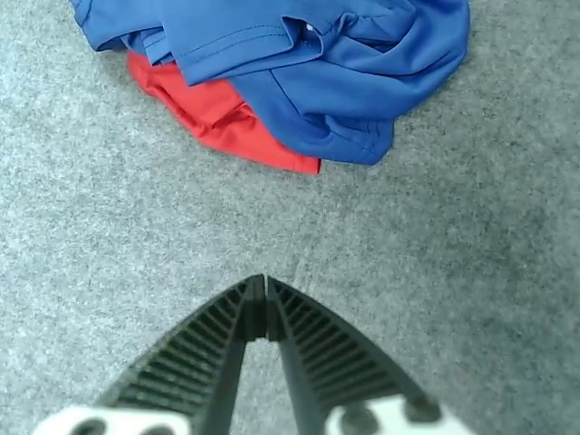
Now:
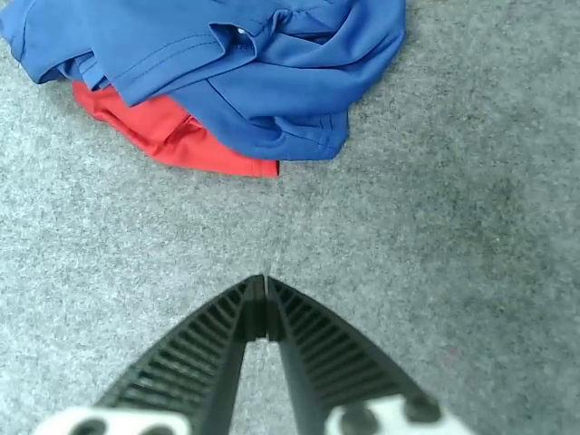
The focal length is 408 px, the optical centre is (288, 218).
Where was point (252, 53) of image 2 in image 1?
[318, 51]
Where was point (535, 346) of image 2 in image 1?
[547, 375]
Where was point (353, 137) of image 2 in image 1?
[397, 147]
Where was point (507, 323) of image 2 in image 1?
[523, 348]
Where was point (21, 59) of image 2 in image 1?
[83, 24]
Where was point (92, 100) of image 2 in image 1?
[147, 74]
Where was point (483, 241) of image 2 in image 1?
[510, 265]
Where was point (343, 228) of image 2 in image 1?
[375, 234]
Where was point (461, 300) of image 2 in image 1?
[481, 320]
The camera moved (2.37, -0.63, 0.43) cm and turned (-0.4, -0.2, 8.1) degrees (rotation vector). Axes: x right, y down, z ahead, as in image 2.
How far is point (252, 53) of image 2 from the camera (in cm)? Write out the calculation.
In image 1: (318, 51)
Lens distortion: small
Corrected for the turn = (318, 51) rotated by (0.4, 0.2, -8.1) degrees = (295, 45)
Shift in x = 295 - 252 = 43 px
Pixels from centre = 295 - 288 = 7 px
Depth = (focal length * move right - pixels from centre * move ahead) / shift = (408 * 2.37 - 7 * 0.43) / 43 = (966.96 - 3.01) / 43 = 963.95 / 43 = 22.4 cm
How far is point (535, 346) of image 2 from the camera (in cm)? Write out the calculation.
In image 1: (547, 375)
Lens distortion: small
Corrected for the turn = (547, 375) rotated by (0.4, 0.2, -8.1) degrees = (568, 334)
Shift in x = 568 - 535 = 33 px
Pixels from centre = 568 - 288 = 280 px
Depth = (focal length * move right - pixels from centre * move ahead) / shift = (408 * 2.37 - 280 * 0.43) / 33 = (966.96 - 120.4) / 33 = 846.56 / 33 = 25.7 cm
